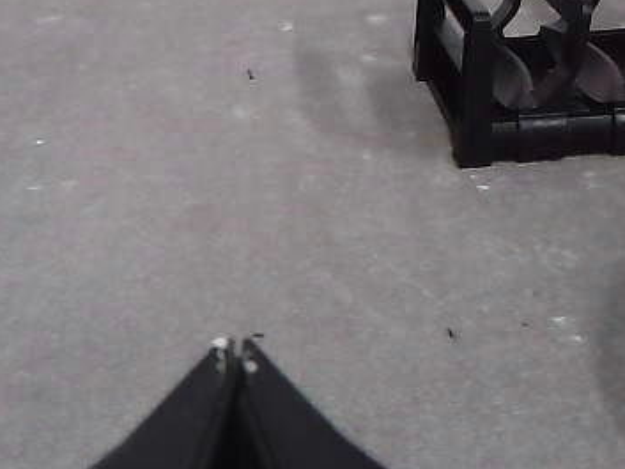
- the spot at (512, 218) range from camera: 37.0 cm
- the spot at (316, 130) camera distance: 44.3 cm
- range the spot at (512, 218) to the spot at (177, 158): 17.1 cm
